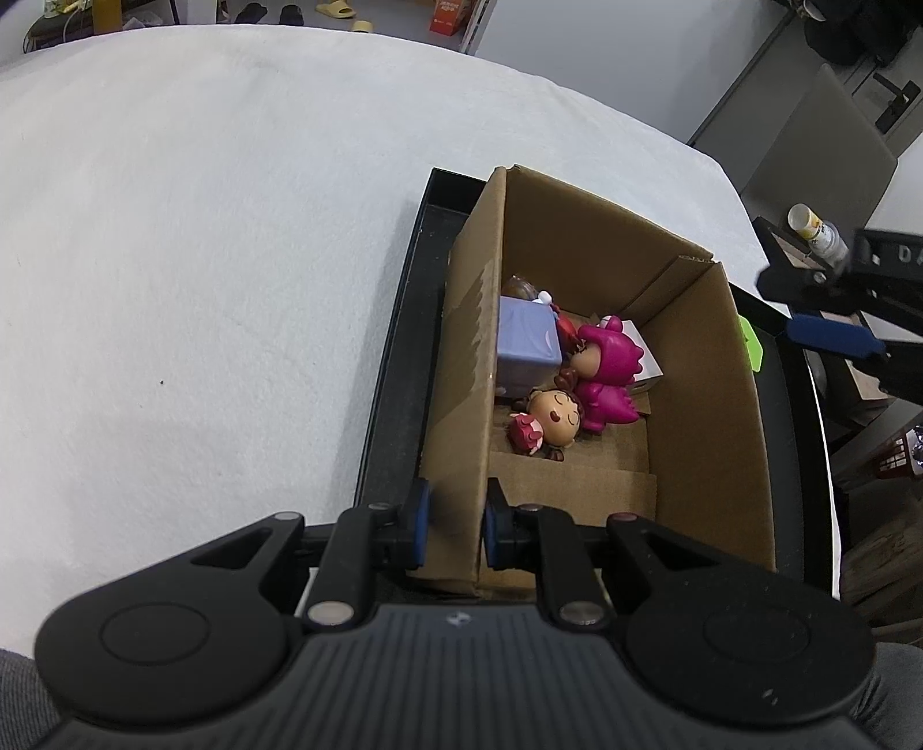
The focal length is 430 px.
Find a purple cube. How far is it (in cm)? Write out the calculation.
Position in the image: (528, 341)
Edge pixels: (529, 391), (530, 301)
Apparent span = √((530 − 529)² + (391 − 301)²) = 90 px
True span ≈ 4.5 cm
Depth = focal length × true span ÷ apparent span = 430 × 4.5 ÷ 90 = 21.5 cm
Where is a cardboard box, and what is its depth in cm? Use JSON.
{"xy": [710, 393], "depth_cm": 20.7}
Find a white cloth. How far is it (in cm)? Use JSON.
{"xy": [202, 260], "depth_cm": 22.5}
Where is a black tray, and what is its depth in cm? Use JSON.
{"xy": [398, 375], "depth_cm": 22.7}
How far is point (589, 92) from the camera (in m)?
1.168
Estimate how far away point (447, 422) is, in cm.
16.1
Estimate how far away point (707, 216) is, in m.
0.436
